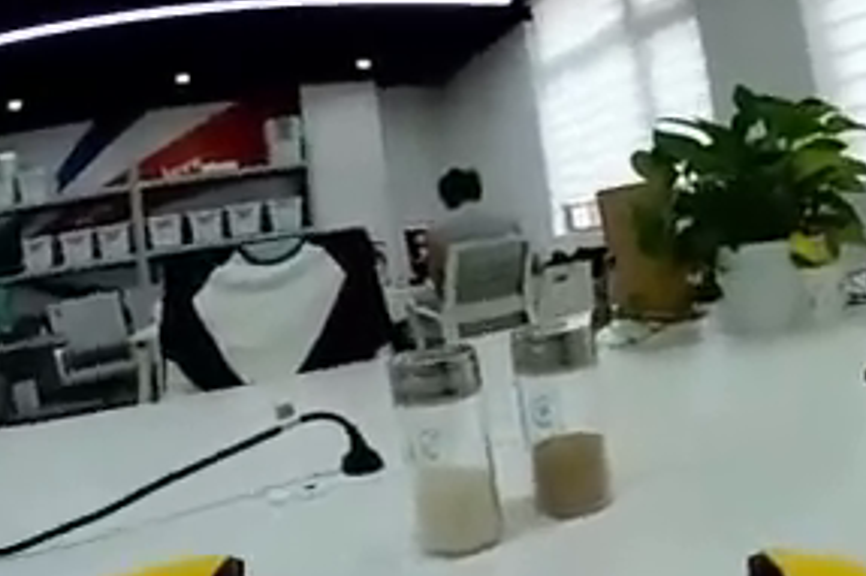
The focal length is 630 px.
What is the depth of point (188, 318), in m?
1.155
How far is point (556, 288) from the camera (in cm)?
317.6
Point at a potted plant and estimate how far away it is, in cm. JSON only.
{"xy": [746, 212], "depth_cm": 86.9}
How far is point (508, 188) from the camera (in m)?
5.018
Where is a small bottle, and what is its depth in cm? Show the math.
Pixel: (553, 357)
Endpoints: (524, 425), (599, 416)
Size in pixels = √((599 - 524)² + (425 - 416)²) = 76 px
Actual size ≈ 4.8 cm
Depth = focal length × actual size / size in pixels = 630 × 4.8 / 76 = 39.8 cm
